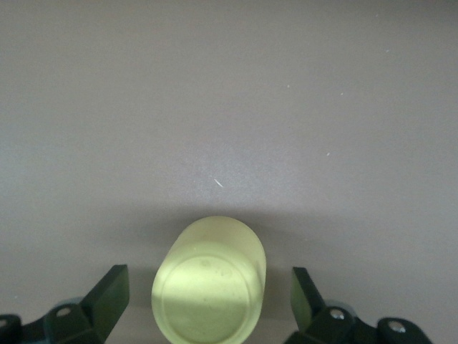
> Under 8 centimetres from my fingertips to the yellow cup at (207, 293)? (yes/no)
Yes.
